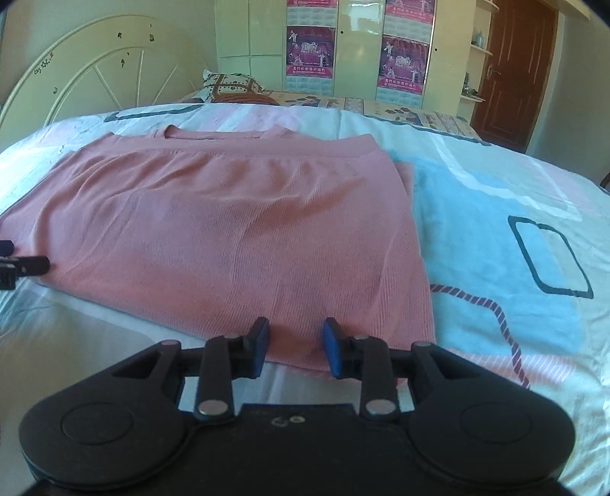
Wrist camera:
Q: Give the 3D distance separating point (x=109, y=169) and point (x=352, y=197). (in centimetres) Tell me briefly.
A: It comes to 28.0 centimetres.
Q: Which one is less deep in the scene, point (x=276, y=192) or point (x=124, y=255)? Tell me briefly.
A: Closer: point (x=124, y=255)
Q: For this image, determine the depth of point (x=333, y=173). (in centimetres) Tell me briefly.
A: 27.0 centimetres.
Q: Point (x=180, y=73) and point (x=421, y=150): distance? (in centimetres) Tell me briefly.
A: Straight line: 179.9 centimetres.
